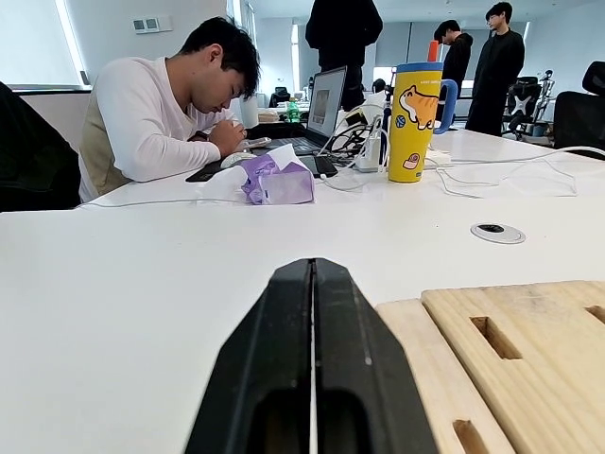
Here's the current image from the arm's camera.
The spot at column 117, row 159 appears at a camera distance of twenty-six inches.
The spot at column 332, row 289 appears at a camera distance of three inches.
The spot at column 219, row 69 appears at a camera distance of thirty-five inches.
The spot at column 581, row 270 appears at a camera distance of eleven inches.
